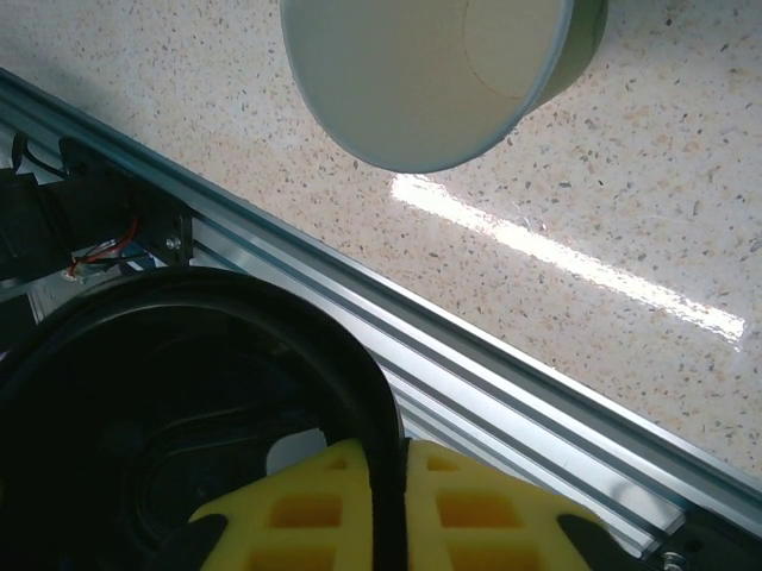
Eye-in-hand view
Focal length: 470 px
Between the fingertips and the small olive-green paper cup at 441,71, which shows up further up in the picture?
The small olive-green paper cup at 441,71 is further up in the picture.
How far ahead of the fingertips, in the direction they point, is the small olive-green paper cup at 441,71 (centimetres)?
Roughly 16 cm ahead of the tips.
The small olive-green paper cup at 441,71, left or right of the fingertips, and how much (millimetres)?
That's 23 mm right.
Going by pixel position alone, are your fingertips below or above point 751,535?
In the 2D image, the fingertips are above point 751,535.
